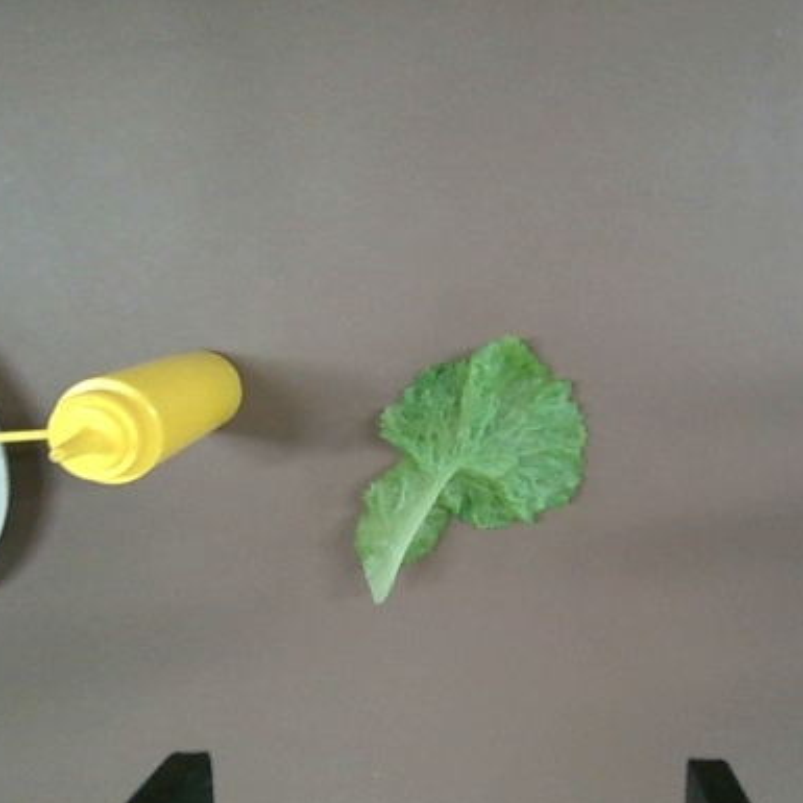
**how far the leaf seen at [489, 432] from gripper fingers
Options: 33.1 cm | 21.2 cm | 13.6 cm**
33.1 cm

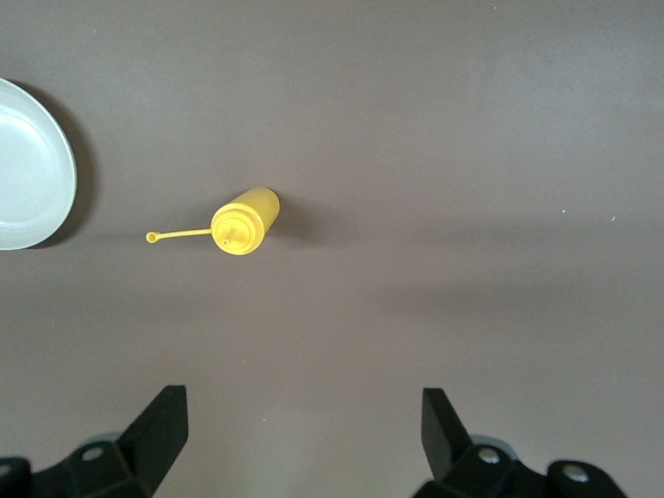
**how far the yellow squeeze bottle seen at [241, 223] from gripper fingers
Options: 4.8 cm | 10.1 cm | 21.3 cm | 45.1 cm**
21.3 cm

